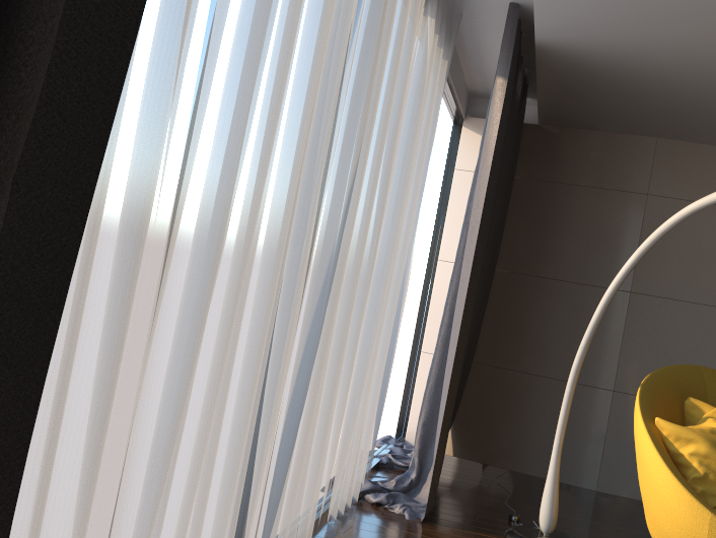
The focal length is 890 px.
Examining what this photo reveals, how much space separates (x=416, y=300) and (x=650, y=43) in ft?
8.62

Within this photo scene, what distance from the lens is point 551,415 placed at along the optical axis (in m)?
6.18

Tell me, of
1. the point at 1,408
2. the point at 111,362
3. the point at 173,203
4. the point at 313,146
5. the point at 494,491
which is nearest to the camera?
the point at 1,408

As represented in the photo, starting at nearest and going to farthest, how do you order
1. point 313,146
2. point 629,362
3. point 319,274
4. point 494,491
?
1. point 313,146
2. point 319,274
3. point 494,491
4. point 629,362

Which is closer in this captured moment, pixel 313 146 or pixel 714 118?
pixel 313 146

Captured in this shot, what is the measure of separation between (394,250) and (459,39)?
1.88 m

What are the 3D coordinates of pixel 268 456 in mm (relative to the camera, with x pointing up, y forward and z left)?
(-587, 2870, 277)

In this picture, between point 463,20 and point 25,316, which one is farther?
point 463,20

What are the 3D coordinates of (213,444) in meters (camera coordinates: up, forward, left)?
(-0.44, 2.31, 0.36)

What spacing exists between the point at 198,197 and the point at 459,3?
126 inches

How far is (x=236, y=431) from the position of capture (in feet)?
8.02

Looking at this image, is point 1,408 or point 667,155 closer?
point 1,408

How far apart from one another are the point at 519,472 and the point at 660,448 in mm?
2439

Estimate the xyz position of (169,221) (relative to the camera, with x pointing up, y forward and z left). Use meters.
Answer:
(0.09, 1.83, 0.37)

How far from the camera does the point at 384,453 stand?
5.94 meters

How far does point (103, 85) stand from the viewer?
3.75 feet

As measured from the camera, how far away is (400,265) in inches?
181

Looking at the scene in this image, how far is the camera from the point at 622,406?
5983mm

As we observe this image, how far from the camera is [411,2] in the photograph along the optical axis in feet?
12.3

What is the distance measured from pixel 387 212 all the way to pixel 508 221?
2.52m

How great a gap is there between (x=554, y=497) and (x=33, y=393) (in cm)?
358

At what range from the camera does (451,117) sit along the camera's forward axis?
6300mm

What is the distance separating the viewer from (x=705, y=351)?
19.2 ft
